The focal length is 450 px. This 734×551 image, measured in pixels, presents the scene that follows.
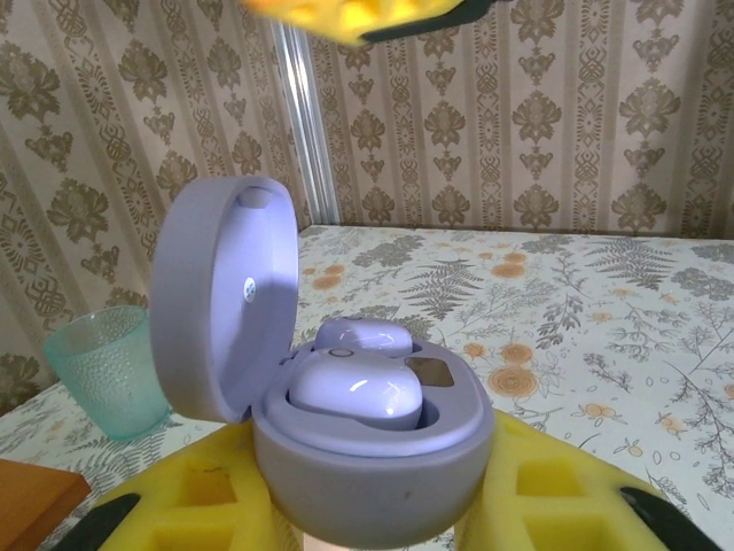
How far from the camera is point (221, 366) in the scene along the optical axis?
7.1 centimetres

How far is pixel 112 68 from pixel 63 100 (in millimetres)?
76

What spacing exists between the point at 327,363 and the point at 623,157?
674mm

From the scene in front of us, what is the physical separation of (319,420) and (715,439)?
0.345 meters

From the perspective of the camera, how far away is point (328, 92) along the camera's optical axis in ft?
2.572

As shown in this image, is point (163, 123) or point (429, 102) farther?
point (429, 102)

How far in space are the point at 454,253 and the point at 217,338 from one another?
0.588 m

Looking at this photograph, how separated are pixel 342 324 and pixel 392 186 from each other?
2.408 ft

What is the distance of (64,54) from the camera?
18.78 inches

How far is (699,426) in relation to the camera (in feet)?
1.004

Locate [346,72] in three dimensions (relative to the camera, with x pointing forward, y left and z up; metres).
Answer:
(0.753, 0.041, 0.344)

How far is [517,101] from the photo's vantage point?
2.124ft

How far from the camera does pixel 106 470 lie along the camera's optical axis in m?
0.350

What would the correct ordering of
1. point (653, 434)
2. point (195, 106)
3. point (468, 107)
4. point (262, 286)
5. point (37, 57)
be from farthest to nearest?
point (468, 107) → point (195, 106) → point (37, 57) → point (653, 434) → point (262, 286)

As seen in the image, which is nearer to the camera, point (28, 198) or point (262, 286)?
point (262, 286)

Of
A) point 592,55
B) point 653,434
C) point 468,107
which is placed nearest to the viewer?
point 653,434

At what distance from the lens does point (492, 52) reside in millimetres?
636

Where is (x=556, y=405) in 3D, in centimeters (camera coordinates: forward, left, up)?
(34.3, -14.4, -10.0)

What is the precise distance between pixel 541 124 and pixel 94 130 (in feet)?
1.922

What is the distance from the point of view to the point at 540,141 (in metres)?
0.657

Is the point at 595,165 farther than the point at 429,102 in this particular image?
No

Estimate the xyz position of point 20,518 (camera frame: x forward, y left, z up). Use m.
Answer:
(0.297, 0.235, -0.162)

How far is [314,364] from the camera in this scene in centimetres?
7.1
